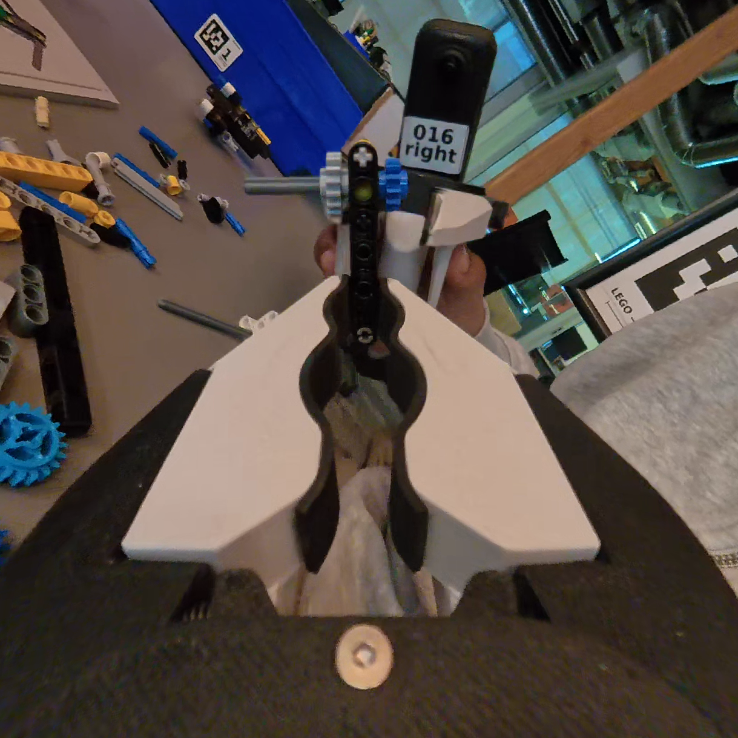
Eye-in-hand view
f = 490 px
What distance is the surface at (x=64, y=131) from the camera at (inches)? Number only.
8.6
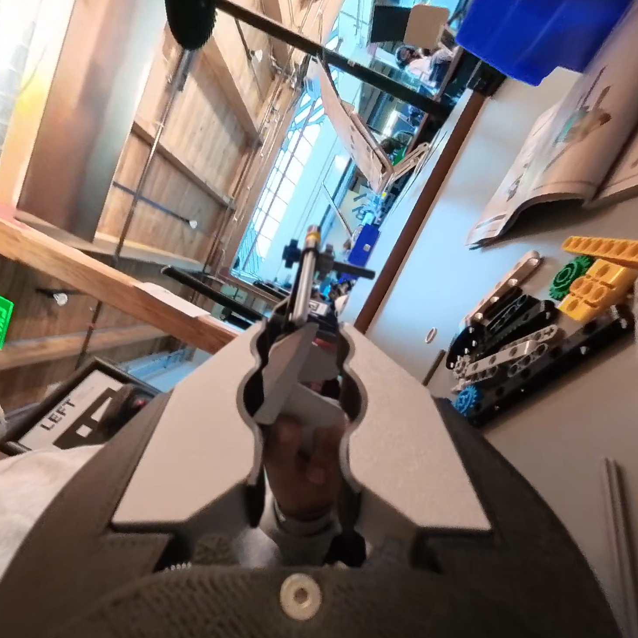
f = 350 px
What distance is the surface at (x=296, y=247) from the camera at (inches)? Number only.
6.6
